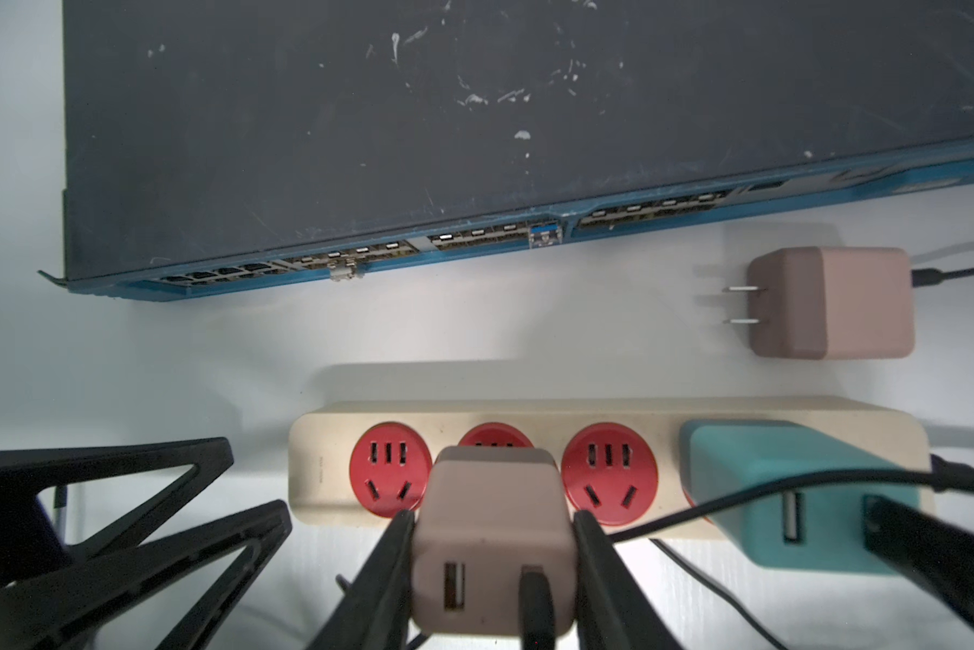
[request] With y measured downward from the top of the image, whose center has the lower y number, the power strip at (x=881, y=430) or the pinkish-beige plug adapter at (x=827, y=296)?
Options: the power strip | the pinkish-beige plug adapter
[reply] the pinkish-beige plug adapter
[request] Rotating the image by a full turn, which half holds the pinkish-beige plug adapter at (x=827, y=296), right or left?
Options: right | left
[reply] right
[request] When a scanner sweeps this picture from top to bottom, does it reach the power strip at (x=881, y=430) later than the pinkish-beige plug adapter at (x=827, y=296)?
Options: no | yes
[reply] yes
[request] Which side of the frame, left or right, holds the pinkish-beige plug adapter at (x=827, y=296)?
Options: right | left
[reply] right
